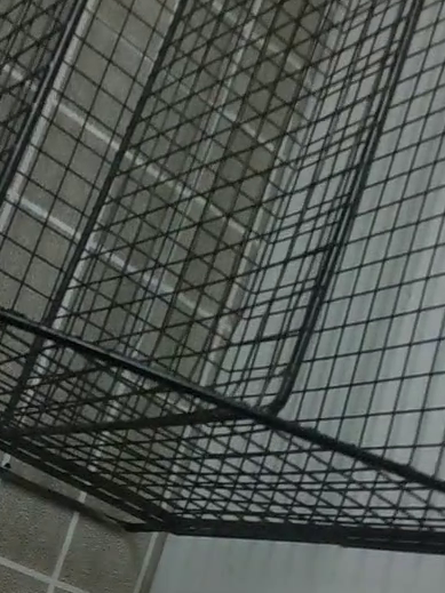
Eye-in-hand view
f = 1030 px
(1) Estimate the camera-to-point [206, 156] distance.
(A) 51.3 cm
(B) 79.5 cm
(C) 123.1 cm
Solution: (A) 51.3 cm
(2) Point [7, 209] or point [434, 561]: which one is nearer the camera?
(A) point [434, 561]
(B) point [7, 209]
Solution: (A) point [434, 561]
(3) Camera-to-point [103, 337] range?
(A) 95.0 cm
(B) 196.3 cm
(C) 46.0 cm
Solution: (C) 46.0 cm
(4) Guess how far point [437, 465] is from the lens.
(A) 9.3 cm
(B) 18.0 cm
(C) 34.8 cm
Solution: (C) 34.8 cm
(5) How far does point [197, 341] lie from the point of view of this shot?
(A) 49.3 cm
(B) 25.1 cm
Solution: (A) 49.3 cm
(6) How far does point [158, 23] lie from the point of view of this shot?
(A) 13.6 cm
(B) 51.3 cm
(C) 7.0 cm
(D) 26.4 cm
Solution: (B) 51.3 cm
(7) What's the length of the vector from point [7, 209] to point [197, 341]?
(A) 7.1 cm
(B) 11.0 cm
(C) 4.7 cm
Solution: (B) 11.0 cm
